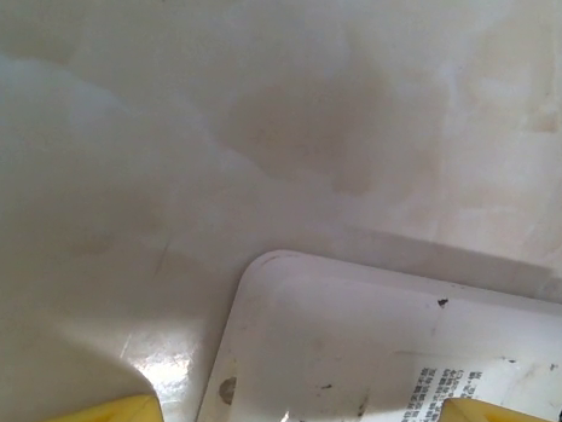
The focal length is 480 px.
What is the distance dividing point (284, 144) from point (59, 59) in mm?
38

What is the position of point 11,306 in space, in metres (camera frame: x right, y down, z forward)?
(-0.043, 0.015, 0.076)

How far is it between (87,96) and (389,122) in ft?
0.185

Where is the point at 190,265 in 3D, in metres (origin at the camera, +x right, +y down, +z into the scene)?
(-0.016, 0.010, 0.087)

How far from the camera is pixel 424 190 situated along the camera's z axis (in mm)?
105

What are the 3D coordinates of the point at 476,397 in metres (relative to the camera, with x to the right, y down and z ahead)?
(0.044, 0.042, 0.103)

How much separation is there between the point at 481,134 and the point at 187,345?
79 millimetres

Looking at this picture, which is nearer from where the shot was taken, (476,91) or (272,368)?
(272,368)

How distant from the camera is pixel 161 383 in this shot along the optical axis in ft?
0.296

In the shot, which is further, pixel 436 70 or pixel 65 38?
pixel 436 70

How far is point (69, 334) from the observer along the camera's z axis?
0.266ft

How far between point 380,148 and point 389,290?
1.14 inches

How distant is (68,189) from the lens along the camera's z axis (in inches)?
2.98

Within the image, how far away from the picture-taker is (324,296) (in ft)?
0.277

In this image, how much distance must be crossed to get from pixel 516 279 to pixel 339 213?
63 mm

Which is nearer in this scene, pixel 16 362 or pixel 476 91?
pixel 16 362

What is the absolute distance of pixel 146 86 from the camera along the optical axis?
77 mm

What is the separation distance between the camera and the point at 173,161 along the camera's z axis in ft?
0.267

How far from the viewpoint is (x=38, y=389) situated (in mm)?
81

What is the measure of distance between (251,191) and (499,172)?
0.064m

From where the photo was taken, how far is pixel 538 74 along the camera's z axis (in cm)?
11.1
